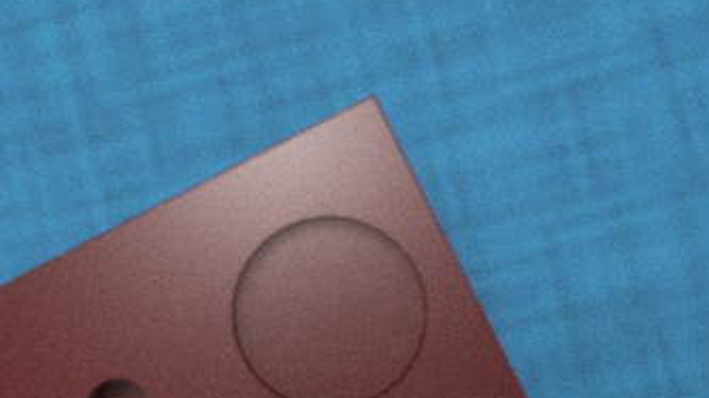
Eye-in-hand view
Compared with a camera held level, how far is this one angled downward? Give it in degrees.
Roughly 85°.
